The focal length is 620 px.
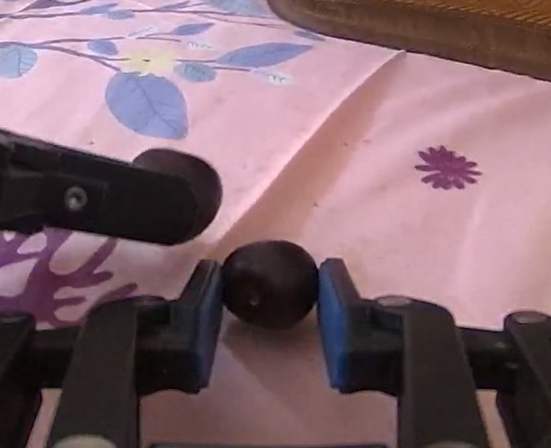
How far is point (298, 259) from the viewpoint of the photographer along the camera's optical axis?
5.44 inches

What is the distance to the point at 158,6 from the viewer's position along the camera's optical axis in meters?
0.374

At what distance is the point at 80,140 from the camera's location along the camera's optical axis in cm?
24.5

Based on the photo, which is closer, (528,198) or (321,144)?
(528,198)

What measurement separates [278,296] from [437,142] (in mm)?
129

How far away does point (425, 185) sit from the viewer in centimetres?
21.9

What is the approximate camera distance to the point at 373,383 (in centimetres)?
10.0

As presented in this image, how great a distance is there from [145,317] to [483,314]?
4.23 inches

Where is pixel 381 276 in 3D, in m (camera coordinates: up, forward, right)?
(-0.016, 0.184, 0.032)

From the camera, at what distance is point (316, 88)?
280 millimetres

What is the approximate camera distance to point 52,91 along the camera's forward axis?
10.94 inches

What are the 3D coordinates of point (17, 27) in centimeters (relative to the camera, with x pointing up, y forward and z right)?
(11.7, 34.5, -16.0)

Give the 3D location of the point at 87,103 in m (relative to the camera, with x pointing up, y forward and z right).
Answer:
(0.053, 0.268, -0.086)

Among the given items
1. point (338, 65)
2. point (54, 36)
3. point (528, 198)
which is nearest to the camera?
point (528, 198)

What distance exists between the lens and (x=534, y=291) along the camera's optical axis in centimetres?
17.5

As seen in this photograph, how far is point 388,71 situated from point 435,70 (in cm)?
2.5

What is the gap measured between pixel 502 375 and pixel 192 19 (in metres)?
0.314

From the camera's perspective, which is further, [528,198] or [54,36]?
[54,36]

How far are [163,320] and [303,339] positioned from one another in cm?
7.0

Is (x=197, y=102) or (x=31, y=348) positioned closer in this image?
(x=31, y=348)

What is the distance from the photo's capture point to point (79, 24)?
34.9cm

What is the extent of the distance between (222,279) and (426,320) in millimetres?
53

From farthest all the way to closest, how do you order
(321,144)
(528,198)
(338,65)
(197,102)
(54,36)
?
1. (54,36)
2. (338,65)
3. (197,102)
4. (321,144)
5. (528,198)
